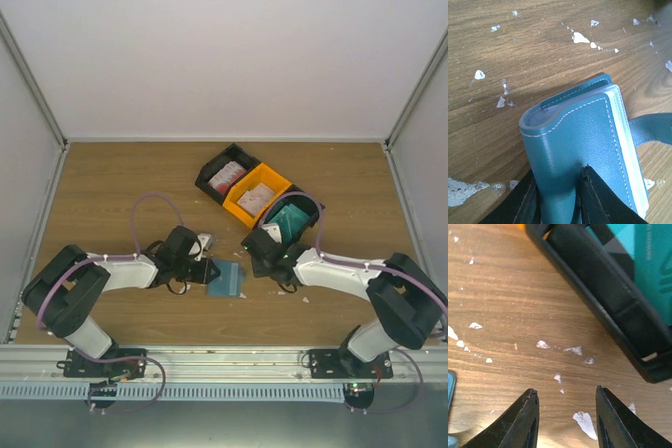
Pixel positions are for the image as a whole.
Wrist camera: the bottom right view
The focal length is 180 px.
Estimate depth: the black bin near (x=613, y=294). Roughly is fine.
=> 10 cm from the camera.
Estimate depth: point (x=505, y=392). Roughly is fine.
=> 13 cm from the camera.
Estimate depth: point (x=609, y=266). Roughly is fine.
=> 9 cm from the camera.
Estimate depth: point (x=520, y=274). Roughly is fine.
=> 14 cm from the camera.
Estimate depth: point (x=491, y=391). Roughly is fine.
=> 13 cm from the camera.
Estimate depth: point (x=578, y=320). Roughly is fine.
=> 13 cm from the camera.
